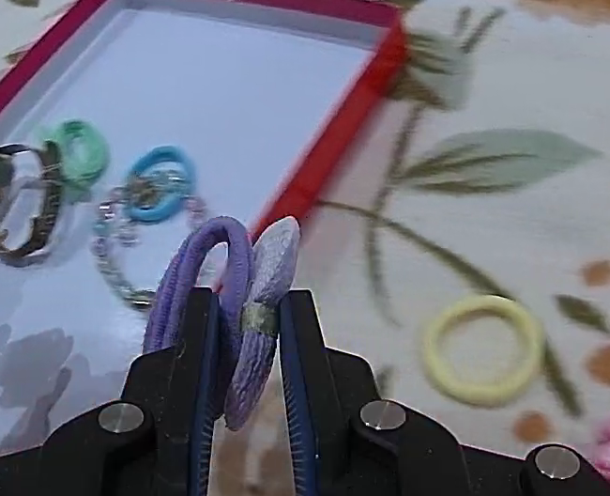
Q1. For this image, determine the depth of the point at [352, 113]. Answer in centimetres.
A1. Around 23.7 cm.

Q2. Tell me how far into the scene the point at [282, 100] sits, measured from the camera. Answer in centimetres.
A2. Close to 27.2 cm.

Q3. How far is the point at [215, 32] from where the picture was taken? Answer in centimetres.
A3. Its depth is about 31.2 cm.

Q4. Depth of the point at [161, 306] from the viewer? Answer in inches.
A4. Roughly 5.4 in from the viewpoint.

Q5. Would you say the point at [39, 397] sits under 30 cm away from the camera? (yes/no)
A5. yes

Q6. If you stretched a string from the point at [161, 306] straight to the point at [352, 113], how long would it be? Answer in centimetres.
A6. About 13.3 cm.

